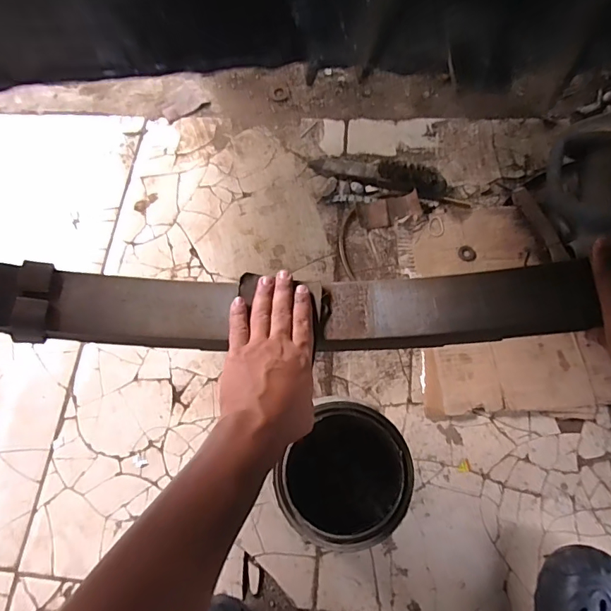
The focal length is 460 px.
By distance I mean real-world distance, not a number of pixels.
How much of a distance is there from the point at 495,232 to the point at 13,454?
83.2 centimetres

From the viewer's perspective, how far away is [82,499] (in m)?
0.655

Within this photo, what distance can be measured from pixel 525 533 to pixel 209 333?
0.488 m

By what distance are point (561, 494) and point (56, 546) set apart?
0.696 metres

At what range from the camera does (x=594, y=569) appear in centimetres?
52.2

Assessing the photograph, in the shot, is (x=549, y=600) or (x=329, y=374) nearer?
(x=549, y=600)

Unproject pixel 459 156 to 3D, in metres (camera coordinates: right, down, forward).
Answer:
(0.278, -0.269, 0.822)

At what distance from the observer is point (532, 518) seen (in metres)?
0.600

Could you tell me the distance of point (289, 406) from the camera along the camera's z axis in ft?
1.250

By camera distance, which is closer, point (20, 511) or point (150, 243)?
point (20, 511)

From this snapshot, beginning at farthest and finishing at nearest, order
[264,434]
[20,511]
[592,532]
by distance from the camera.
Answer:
[20,511]
[592,532]
[264,434]

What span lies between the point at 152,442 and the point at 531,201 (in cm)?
70.3

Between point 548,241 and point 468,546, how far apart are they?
47.2 cm

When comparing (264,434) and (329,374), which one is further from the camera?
(329,374)

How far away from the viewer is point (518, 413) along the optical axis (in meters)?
0.655

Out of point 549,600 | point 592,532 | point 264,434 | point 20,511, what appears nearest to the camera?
point 264,434

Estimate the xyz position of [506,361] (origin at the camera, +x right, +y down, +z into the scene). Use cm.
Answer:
(30.1, 8.4, 68.2)

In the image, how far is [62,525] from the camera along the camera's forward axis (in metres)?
0.644

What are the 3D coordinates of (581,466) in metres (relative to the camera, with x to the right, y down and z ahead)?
(0.381, 0.223, 0.630)

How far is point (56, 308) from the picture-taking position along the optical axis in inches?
16.52

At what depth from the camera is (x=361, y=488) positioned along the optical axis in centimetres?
59.9

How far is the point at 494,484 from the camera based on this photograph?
2.037 ft

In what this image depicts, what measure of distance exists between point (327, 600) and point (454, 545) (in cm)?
17.9
